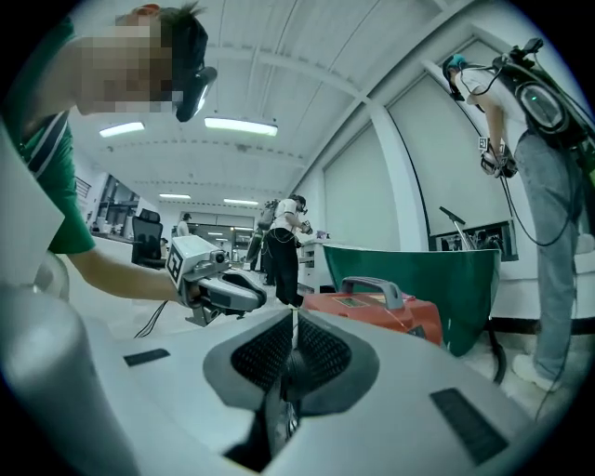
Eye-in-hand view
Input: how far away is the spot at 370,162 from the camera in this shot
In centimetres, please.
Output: Roughly 172.5 centimetres.
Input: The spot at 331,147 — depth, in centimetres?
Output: Roughly 232.6 centimetres.
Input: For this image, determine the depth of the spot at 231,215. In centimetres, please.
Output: Roughly 487.8 centimetres.
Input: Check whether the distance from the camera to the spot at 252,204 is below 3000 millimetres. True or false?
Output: False.
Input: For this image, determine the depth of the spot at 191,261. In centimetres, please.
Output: Roughly 19.5 centimetres.
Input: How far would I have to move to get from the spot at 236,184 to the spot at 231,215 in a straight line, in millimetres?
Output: Roughly 1259 millimetres.
